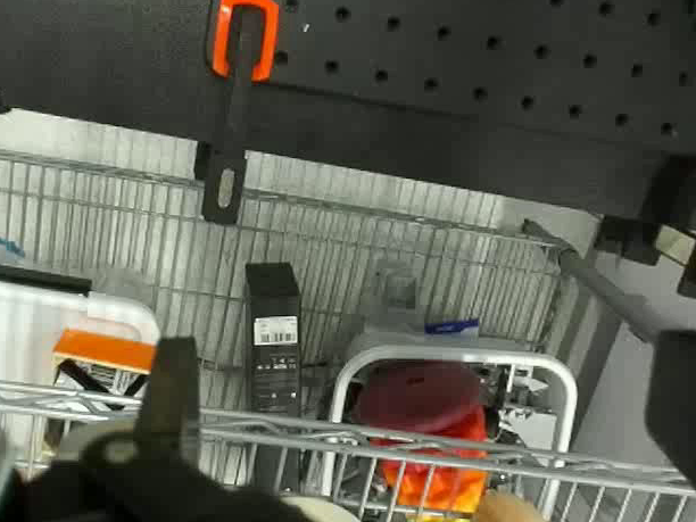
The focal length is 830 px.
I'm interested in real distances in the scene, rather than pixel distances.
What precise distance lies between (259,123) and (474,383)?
0.740 meters

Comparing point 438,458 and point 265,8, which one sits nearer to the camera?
point 265,8

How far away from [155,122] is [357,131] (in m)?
0.107

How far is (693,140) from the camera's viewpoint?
46.1 centimetres

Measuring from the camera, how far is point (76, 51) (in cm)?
42.0

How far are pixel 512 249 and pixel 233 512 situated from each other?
3.882 ft

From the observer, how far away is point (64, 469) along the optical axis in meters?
0.116

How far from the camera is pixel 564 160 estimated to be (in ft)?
1.535

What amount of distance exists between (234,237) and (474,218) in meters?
0.349

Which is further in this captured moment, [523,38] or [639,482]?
[639,482]

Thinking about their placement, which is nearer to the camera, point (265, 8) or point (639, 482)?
point (265, 8)

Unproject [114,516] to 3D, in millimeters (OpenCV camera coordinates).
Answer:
(-31, 34, 107)

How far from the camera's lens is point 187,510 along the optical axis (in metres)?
0.098

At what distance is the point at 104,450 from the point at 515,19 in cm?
37.0

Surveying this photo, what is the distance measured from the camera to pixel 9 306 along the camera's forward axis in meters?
0.944

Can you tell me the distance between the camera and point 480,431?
43.30 inches

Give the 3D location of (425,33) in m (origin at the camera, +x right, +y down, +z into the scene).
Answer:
(0.038, -0.114, 0.427)

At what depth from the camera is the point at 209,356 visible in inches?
48.58

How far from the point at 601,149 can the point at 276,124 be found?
0.178 m

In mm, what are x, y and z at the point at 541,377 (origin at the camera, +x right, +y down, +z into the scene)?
(267, 162, 1181)

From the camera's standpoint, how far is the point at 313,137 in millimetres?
445
